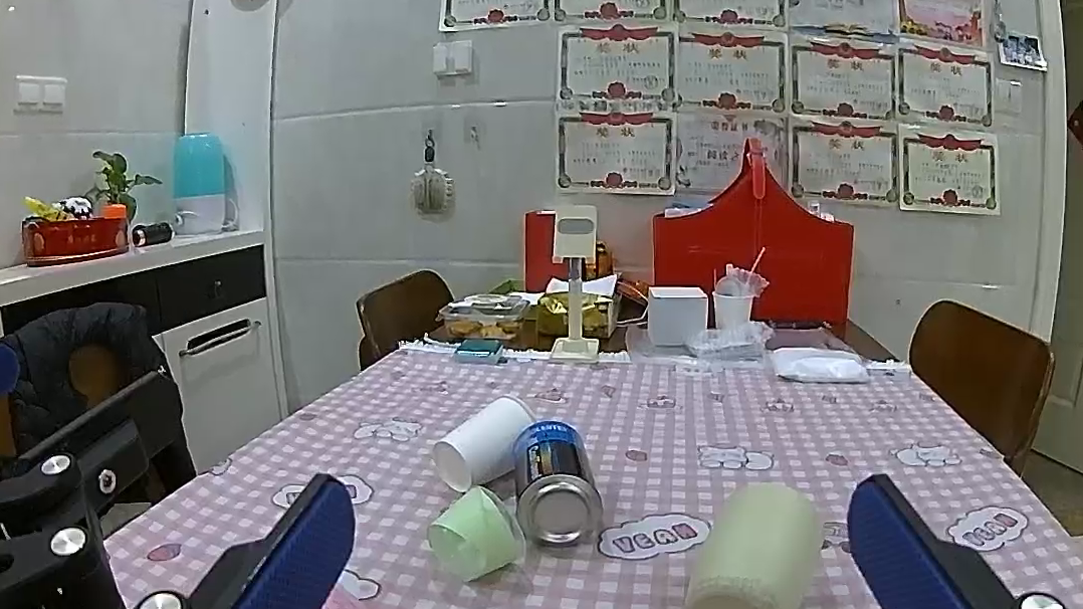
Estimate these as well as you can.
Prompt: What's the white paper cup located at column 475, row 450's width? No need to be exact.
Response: 6 centimeters

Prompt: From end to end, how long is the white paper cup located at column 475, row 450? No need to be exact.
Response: 10 centimeters

